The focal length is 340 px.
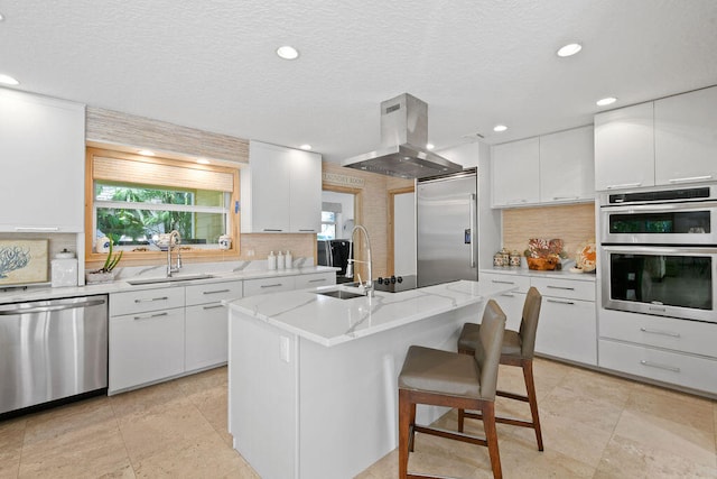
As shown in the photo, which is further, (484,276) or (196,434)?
(484,276)

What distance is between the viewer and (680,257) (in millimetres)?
2752

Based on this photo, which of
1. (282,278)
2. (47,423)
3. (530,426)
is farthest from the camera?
(282,278)

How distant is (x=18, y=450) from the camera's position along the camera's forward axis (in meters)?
2.06

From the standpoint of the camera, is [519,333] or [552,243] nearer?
[519,333]

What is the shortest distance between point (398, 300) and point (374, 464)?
0.92 meters

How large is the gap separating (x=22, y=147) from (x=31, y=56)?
2.76 feet

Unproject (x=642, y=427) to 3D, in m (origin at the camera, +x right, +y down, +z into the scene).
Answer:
(1.90, 1.26, 2.26)

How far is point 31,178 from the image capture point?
8.66 feet

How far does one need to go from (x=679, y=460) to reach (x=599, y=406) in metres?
0.59

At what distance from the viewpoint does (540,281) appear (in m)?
3.53

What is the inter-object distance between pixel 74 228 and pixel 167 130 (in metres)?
1.21

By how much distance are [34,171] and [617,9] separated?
13.2 ft

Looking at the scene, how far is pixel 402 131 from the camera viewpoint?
8.68 feet

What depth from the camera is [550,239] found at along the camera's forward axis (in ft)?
13.1

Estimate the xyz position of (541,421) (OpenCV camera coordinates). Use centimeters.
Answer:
(128, 127, 235)

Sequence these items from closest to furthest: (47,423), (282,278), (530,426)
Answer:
1. (530,426)
2. (47,423)
3. (282,278)

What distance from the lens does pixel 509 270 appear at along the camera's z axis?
12.5 feet

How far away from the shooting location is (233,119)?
3.25 meters

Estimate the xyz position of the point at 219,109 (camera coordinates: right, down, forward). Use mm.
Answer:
(-1242, -1157, 2998)

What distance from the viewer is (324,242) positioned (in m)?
5.51

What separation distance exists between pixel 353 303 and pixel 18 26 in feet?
7.80

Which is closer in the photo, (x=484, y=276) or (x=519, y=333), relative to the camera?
(x=519, y=333)
